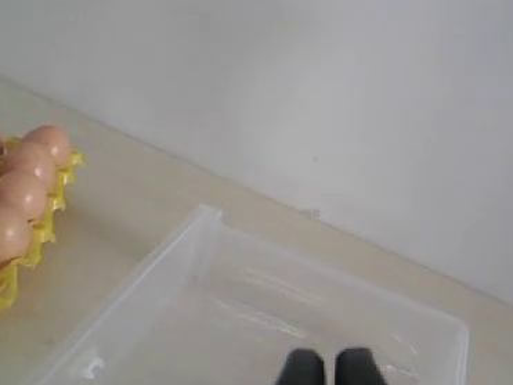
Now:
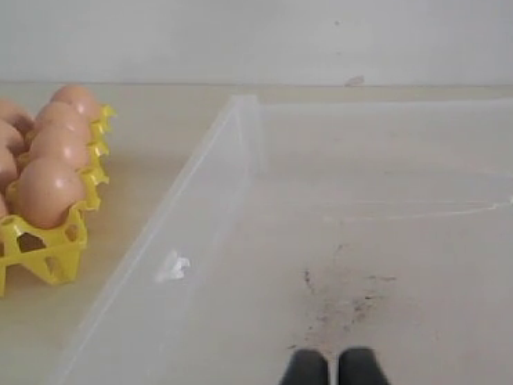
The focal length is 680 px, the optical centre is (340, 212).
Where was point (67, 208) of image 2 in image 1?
[8, 260]
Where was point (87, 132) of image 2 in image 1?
[52, 180]
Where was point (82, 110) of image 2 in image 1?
[54, 152]
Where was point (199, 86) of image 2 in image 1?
[169, 156]
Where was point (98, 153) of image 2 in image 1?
[55, 206]
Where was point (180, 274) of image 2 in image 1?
[91, 375]
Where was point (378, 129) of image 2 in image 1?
[316, 286]
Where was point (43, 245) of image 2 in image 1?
out of view
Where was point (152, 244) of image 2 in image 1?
[80, 347]
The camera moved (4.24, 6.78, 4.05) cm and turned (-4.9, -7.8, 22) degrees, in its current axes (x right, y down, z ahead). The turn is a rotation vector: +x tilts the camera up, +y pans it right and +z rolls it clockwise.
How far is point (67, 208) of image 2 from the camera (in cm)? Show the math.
Match in image 1: (8, 260)
Lens distortion: small
Corrected for the turn = (8, 260) rotated by (4.9, 7.8, -22) degrees = (145, 299)
Shift in y = 299 - 208 = 91 px
Pixels from centre = 299 - 212 = 87 px
Depth = (focal length * move down - pixels from centre * move ahead) / shift = (680 * 6.78 - 87 * 4.05) / 91 = (4610.4 - 352.35) / 91 = 4258.05 / 91 = 46.8 cm
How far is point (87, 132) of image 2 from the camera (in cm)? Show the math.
Match in image 1: (52, 180)
Lens distortion: small
Corrected for the turn = (52, 180) rotated by (4.9, 7.8, -22) degrees = (151, 214)
Shift in y = 214 - 132 = 82 px
Pixels from centre = 214 - 212 = 2 px
Depth = (focal length * move down - pixels from centre * move ahead) / shift = (680 * 6.78 - 2 * 4.05) / 82 = (4610.4 - 8.1) / 82 = 4602.3 / 82 = 56.1 cm
